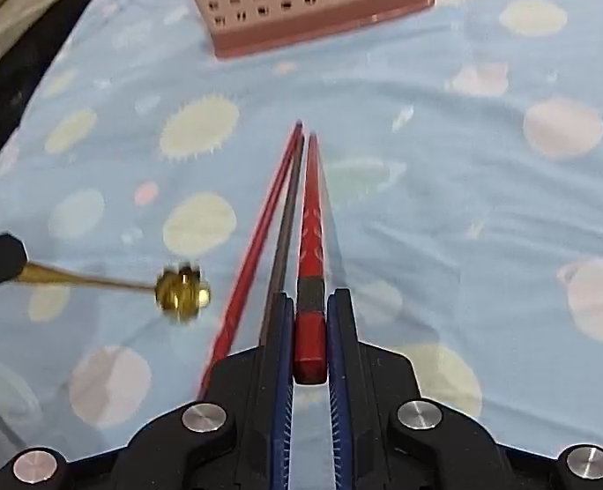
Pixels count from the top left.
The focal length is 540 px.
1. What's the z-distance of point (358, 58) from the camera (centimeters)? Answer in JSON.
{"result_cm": 37.0}
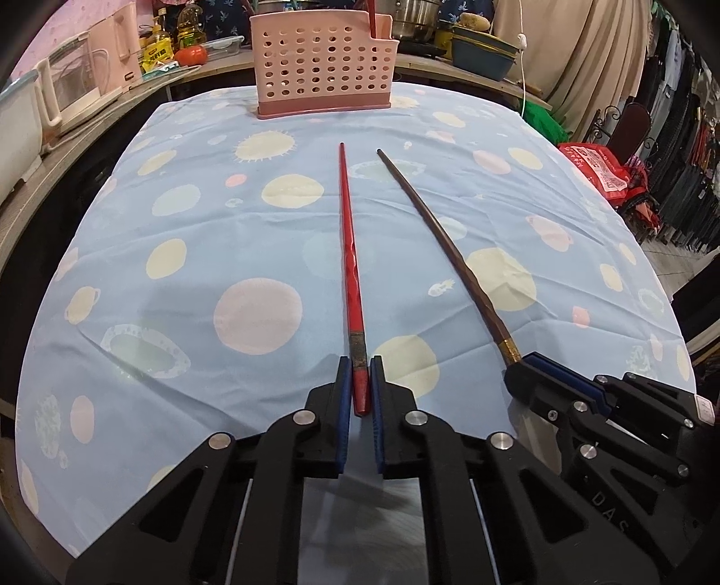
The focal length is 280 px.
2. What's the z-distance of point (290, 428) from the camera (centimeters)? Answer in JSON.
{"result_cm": 7.3}
